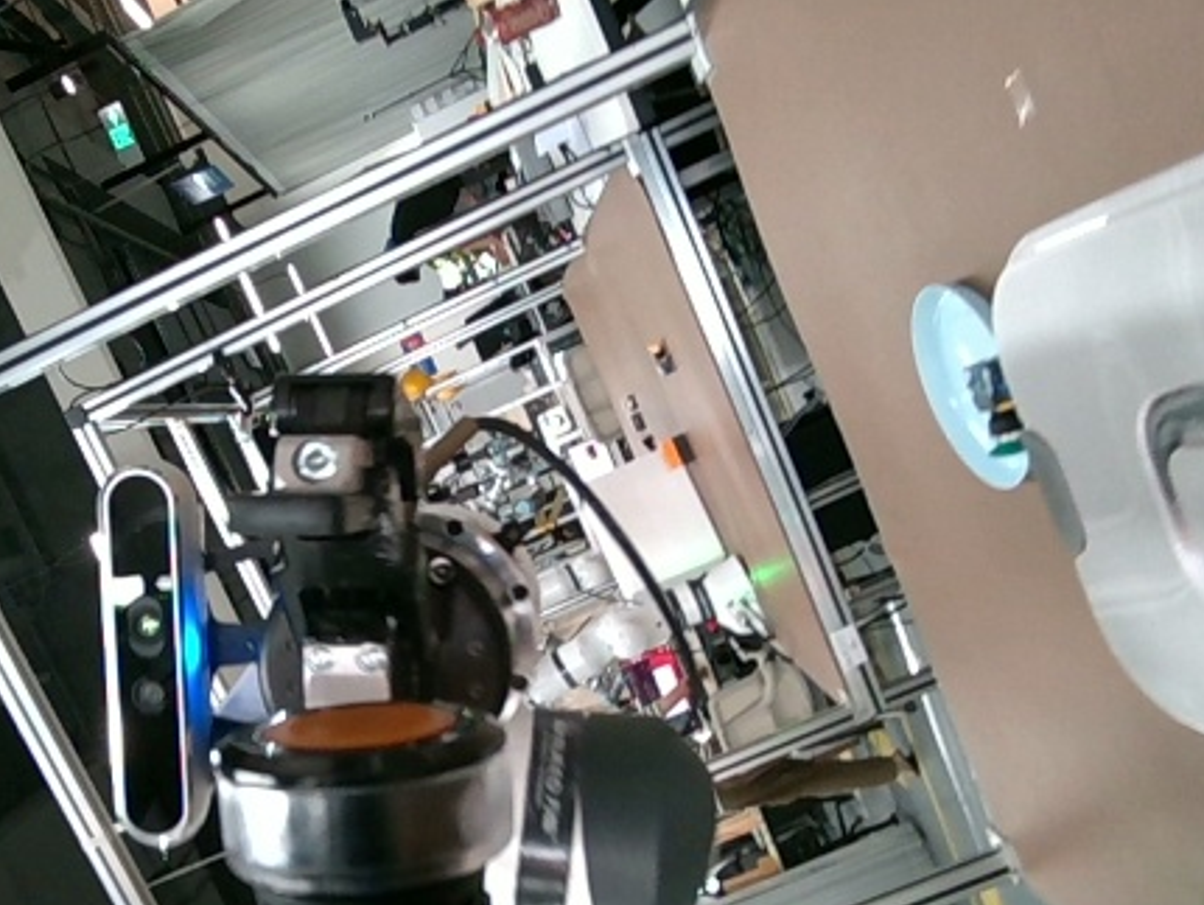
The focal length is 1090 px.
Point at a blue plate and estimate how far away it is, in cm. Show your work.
Position in the image: (953, 320)
Opposite edges: (940, 286), (991, 484)
Apparent span = sqrt((991 - 940)^2 + (484 - 286)^2) = 204 px
True span ≈ 18.1 cm
Distance = focal length * true span / apparent span = 1090 * 18.1 / 204 = 96.7 cm
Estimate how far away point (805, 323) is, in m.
1.366
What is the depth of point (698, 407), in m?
2.463
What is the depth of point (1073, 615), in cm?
94.6
